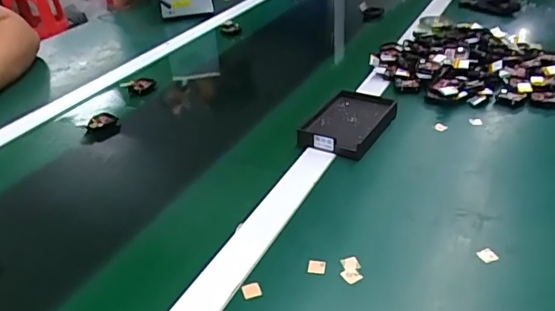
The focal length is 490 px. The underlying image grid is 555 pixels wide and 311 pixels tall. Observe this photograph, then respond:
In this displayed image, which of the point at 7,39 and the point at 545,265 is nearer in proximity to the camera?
the point at 545,265

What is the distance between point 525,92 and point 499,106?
5.0cm

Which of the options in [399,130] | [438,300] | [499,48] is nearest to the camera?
[438,300]

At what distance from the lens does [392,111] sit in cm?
68.2

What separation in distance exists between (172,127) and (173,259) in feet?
3.626

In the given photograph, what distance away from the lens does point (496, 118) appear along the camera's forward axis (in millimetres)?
699

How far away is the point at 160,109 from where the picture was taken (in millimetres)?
1502

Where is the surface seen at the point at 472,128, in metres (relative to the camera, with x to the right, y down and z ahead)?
(0.265, -0.037, 0.671)

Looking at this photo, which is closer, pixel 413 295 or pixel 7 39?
pixel 413 295

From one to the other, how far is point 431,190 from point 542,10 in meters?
0.770

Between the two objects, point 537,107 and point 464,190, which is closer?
point 464,190

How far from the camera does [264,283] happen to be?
0.454 meters

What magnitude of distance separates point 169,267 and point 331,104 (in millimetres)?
335

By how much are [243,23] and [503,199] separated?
1158 millimetres

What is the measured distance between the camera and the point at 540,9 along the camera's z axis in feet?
3.605

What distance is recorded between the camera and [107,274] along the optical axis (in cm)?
45.4

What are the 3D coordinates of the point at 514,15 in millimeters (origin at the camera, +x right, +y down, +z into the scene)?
(528, -313, 1099)

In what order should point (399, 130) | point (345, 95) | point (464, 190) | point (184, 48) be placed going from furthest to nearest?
point (184, 48) → point (345, 95) → point (399, 130) → point (464, 190)

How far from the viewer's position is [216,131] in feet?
5.549

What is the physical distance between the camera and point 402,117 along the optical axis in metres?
0.685

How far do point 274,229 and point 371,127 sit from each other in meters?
0.191

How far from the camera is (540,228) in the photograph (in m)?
0.513

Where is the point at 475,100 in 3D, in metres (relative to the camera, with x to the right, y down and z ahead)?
(0.295, -0.082, 0.735)
